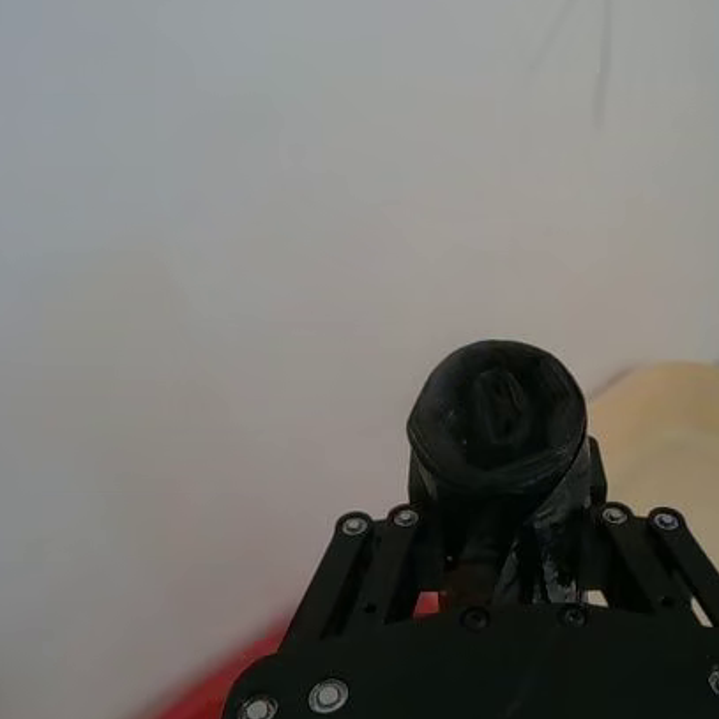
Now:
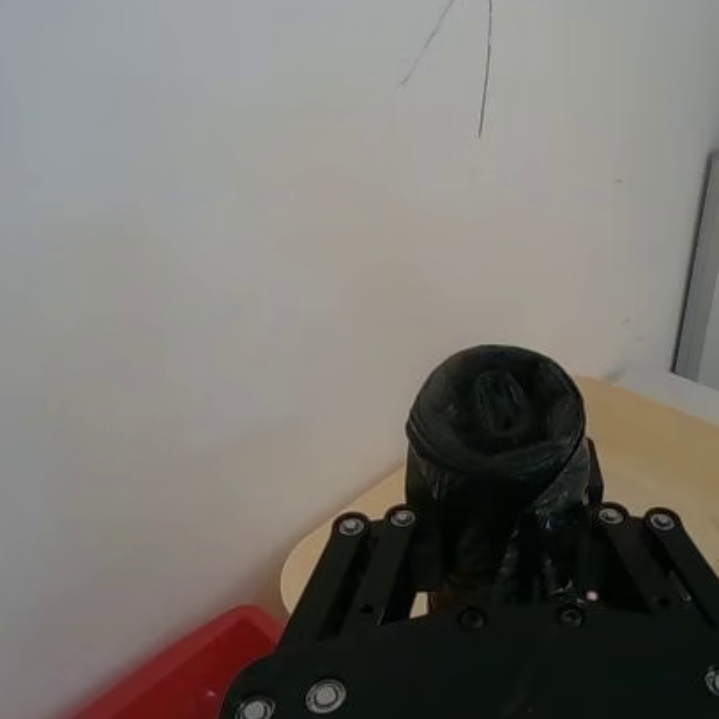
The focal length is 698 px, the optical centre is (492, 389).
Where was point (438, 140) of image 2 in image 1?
[558, 132]
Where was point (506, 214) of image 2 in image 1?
[620, 202]
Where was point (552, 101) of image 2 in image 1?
[664, 90]
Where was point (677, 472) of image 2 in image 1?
out of view
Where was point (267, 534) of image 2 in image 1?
hidden
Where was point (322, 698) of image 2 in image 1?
on the gripper
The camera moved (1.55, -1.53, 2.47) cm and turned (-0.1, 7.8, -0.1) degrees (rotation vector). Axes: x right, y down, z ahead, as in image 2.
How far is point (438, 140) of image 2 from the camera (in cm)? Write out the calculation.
Same point in image 1: (558, 132)
Lens distortion: small
Without the rotation = (558, 132) rotated by (0.1, -7.8, 0.1) degrees = (463, 132)
Shift in x = 463 − 438 = 25 px
Pixels from centre = 463 − 492 = -29 px
Depth = (focal length × move right − pixels from centre × move ahead) ÷ shift = (698 × 1.55 − (-29) × 2.47) ÷ 25 = (1081.9 − (-71.63)) ÷ 25 = 1153.53 ÷ 25 = 46.1 cm
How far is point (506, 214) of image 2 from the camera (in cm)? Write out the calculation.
Same point in image 1: (620, 202)
Lens distortion: small
Without the rotation = (620, 202) rotated by (0.1, -7.8, 0.1) degrees = (524, 204)
Shift in x = 524 − 506 = 18 px
Pixels from centre = 524 − 492 = 32 px
Depth = (focal length × move right − pixels from centre × move ahead) ÷ shift = (698 × 1.55 − 32 × 2.47) ÷ 18 = (1081.9 − 79.04) ÷ 18 = 1002.86 ÷ 18 = 55.7 cm
